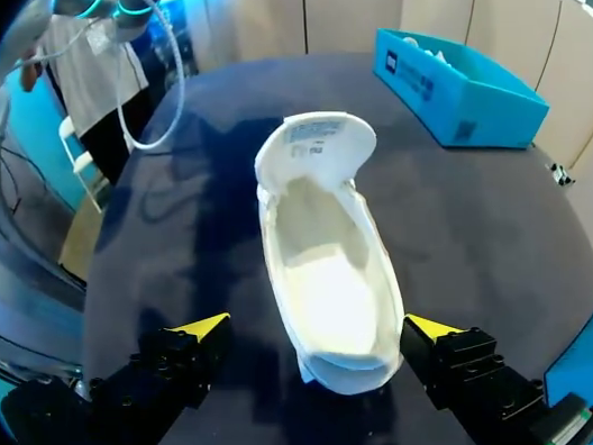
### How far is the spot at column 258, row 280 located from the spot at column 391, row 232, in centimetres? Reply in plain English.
Measured in 3D, the distance from the spot at column 258, row 280 to the spot at column 391, row 232 is 16.5 cm.

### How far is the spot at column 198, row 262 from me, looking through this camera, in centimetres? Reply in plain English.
The image puts the spot at column 198, row 262 at a depth of 27.4 cm.

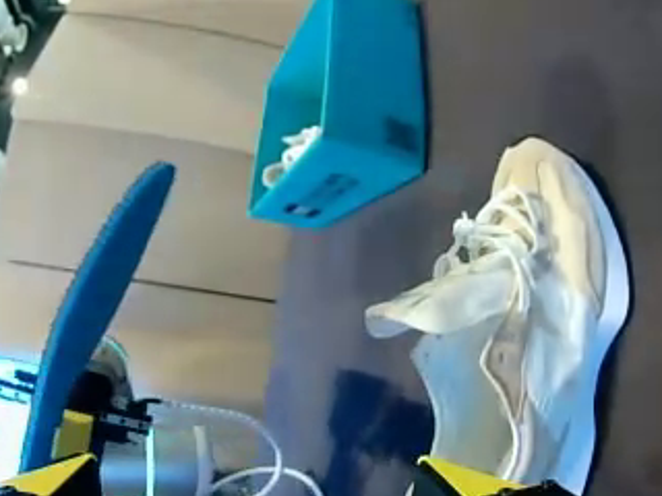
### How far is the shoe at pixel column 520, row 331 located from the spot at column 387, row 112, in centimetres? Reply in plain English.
Measured in 3D, the distance from the shoe at pixel column 520, row 331 to the spot at column 387, row 112 is 36.2 cm.

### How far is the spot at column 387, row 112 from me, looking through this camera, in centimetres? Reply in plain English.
The image puts the spot at column 387, row 112 at a depth of 52.1 cm.

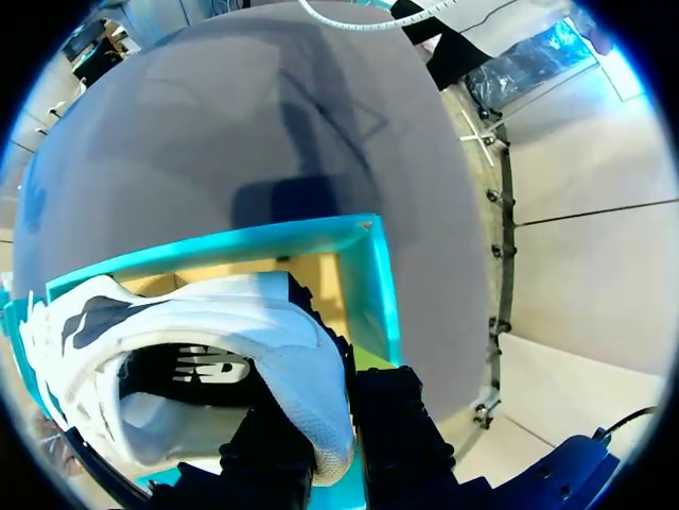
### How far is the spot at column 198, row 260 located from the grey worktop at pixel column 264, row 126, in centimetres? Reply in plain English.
Measured in 3D, the distance from the spot at column 198, row 260 to the grey worktop at pixel column 264, row 126 is 20.3 cm.

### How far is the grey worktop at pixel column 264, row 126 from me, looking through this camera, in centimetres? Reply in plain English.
The image puts the grey worktop at pixel column 264, row 126 at a depth of 25.6 cm.

